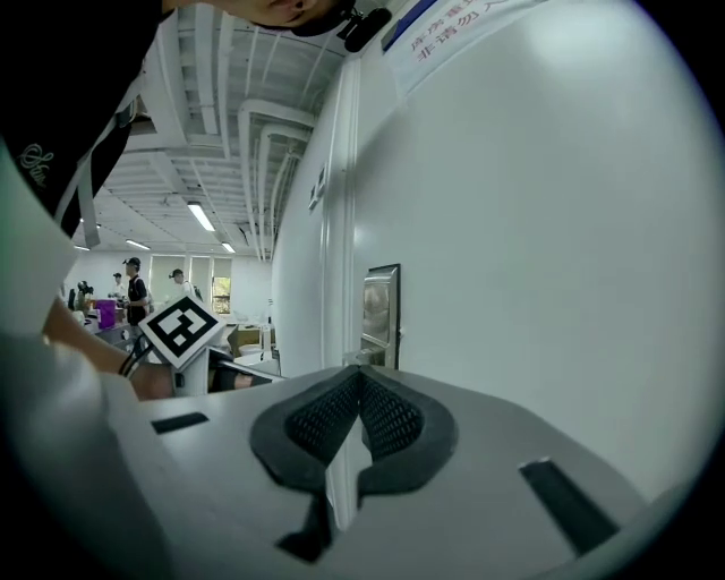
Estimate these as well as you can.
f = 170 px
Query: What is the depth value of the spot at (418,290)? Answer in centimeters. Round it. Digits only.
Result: 19
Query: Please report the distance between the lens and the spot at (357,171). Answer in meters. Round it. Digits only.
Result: 0.32
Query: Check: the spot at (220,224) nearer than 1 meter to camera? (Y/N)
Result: N
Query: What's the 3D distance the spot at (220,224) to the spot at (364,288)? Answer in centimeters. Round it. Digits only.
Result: 380
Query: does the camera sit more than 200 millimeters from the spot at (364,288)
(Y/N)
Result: Y
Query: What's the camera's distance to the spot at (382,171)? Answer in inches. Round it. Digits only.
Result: 10
